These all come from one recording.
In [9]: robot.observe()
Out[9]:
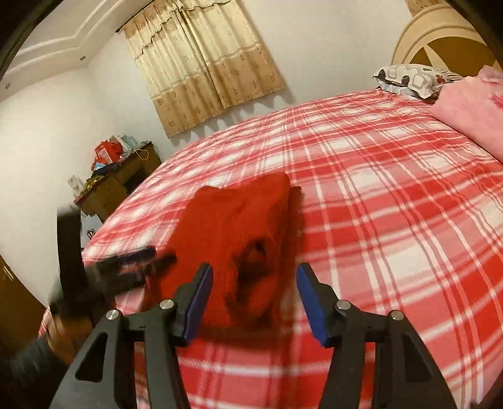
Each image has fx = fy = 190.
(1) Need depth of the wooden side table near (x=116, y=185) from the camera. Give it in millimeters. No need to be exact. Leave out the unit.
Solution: 1586
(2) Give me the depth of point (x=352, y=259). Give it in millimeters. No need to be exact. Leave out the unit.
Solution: 181
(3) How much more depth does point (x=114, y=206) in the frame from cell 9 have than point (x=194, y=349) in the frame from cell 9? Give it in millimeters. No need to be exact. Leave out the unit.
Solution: 1378
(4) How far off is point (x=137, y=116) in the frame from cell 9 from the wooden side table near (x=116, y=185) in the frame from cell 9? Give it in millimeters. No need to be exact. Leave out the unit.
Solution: 1041
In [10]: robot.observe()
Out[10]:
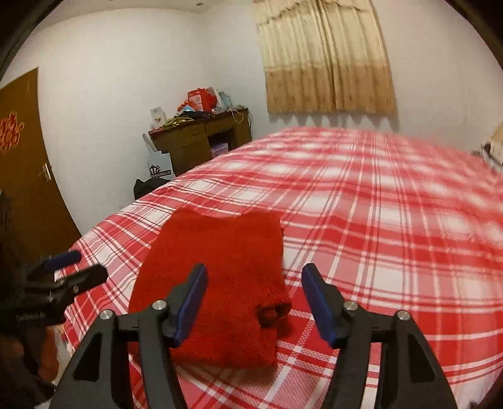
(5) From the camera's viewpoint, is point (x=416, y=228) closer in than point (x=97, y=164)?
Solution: Yes.
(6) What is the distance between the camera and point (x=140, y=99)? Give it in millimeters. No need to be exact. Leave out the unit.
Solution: 1493
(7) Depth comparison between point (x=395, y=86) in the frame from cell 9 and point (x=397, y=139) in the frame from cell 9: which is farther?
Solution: point (x=395, y=86) in the frame from cell 9
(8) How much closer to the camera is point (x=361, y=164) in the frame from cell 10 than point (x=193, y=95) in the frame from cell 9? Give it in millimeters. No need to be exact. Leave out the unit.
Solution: 1177
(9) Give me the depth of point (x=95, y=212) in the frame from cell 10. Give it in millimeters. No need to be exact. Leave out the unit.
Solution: 1395
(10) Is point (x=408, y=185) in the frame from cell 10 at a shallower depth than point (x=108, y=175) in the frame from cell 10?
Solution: Yes.
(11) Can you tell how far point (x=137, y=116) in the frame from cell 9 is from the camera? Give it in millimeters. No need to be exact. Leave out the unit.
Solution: 1923
